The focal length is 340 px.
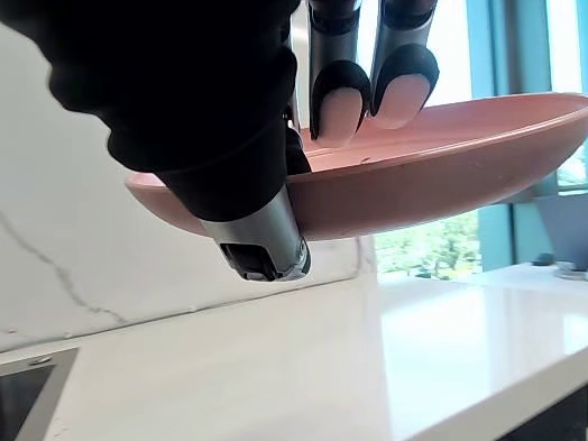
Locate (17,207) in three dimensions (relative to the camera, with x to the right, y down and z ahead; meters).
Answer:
(-0.410, -0.020, 0.483)

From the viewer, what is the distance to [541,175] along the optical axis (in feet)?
0.321

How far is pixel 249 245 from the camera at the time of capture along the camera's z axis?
0.289 ft

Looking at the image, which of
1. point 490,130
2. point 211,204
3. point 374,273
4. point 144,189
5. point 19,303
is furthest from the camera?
point 374,273

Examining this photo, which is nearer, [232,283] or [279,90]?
[279,90]

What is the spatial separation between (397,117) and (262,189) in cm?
7.3

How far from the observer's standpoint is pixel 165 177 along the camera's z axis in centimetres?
6.7

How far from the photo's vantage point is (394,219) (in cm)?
9.7

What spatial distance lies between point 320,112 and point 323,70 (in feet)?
0.045

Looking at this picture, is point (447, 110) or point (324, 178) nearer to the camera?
point (324, 178)

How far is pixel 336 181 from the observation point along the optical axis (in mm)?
92

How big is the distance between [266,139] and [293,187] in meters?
0.029

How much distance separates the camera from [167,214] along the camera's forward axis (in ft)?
0.398

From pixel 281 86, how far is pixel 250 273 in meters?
0.061

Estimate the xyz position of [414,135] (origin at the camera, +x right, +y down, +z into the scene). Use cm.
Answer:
(7.1, -5.0, 20.7)

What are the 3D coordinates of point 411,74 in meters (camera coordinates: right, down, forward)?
(0.035, -0.044, 0.106)

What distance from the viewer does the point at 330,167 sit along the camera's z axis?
20.3 centimetres

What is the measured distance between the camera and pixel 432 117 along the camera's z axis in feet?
0.674

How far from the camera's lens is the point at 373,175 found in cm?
9.0

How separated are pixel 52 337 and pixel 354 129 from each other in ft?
1.895

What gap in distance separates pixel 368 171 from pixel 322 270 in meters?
0.655

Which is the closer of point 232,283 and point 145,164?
point 145,164

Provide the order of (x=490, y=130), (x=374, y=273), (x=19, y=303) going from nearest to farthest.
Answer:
(x=490, y=130) → (x=19, y=303) → (x=374, y=273)
